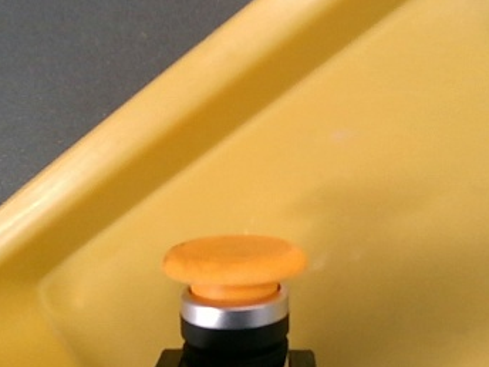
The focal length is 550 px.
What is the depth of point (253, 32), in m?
0.154
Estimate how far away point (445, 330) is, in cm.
19.0
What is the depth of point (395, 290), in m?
0.191
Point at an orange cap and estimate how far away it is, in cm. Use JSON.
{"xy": [226, 270], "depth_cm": 13.5}
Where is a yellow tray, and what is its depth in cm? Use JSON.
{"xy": [461, 107], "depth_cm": 17.8}
